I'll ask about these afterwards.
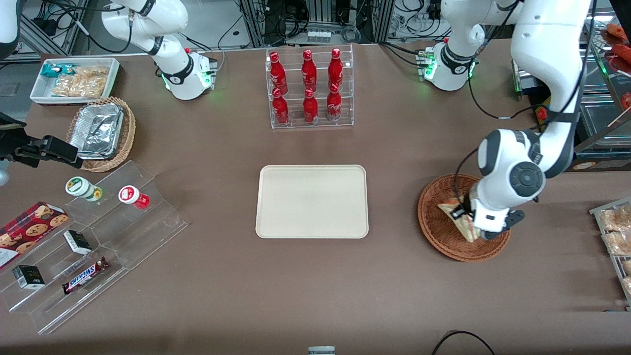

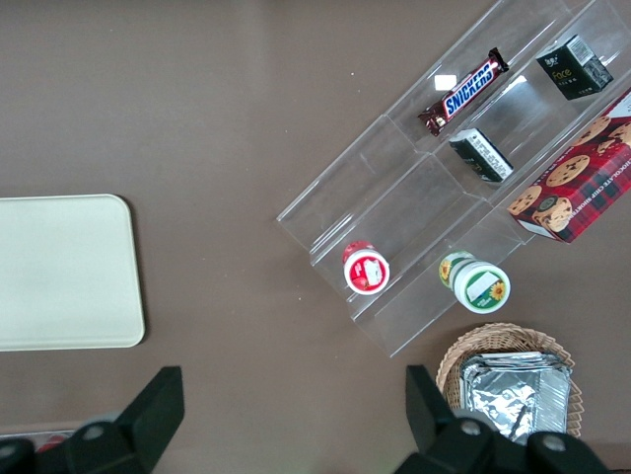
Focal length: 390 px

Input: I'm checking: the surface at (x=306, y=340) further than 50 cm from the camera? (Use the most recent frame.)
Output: yes
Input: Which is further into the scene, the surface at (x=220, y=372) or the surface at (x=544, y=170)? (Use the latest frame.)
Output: the surface at (x=220, y=372)
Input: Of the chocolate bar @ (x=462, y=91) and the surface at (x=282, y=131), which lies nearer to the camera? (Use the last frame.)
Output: the chocolate bar @ (x=462, y=91)
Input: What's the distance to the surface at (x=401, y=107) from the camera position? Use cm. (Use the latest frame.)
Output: 57.7 cm
